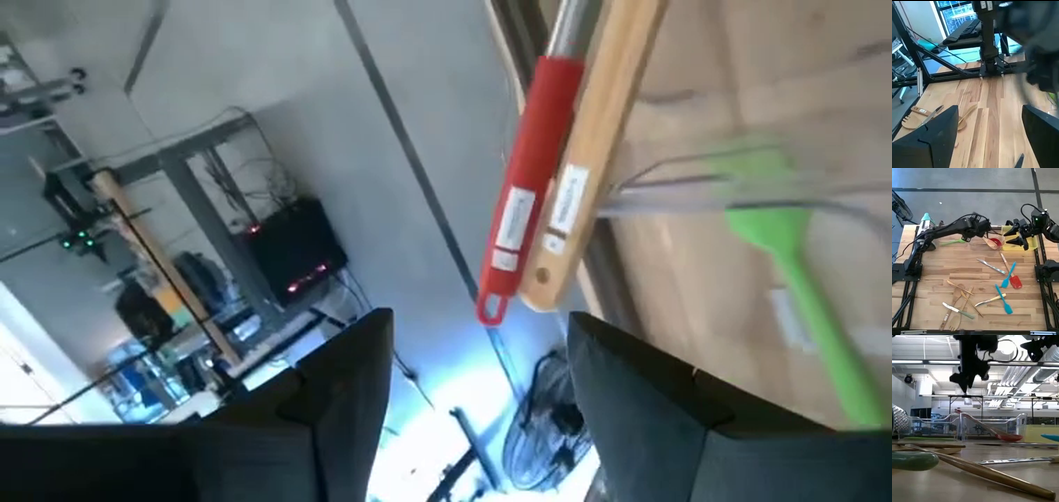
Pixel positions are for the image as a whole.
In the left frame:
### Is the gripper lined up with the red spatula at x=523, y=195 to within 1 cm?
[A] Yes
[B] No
[B]

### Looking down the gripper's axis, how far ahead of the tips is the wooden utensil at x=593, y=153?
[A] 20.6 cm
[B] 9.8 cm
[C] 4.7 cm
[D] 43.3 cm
[B]

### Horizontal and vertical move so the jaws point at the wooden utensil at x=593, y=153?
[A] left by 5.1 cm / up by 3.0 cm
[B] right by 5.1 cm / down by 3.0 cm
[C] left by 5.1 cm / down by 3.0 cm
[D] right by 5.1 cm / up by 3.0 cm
[D]

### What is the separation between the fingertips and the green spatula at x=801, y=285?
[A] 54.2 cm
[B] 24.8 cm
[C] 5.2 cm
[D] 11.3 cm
[B]

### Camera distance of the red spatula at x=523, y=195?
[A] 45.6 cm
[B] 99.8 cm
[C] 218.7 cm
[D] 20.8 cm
[D]

